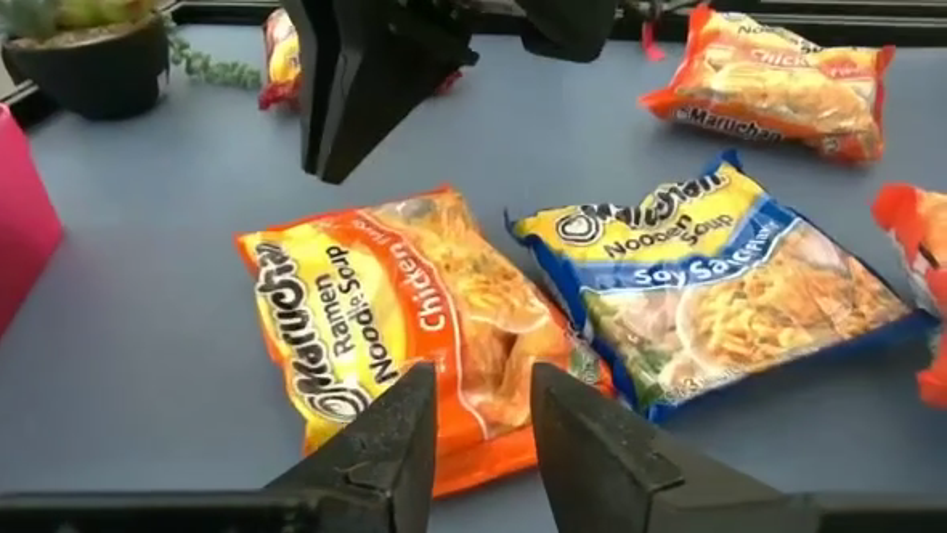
Query: If the arm must approach the red-and-yellow noodle packet at (389, 291) from the side without crossing over the red Maruchan packet at (909, 207) in the image, should it come from the right or left?
Result: Left
Query: If you reflected this image in a mirror held along its side edge, would the reflection show the blue-and-yellow packet at (710, 289) to the right or left of the red Maruchan packet at (909, 207)?
Result: Right
Query: If the box drawn around the red-and-yellow noodle packet at (389, 291) is expanded until it covers the blue-and-yellow packet at (710, 289) too, which vertical edge of the box stays where it was, the left or right one?
Result: Left
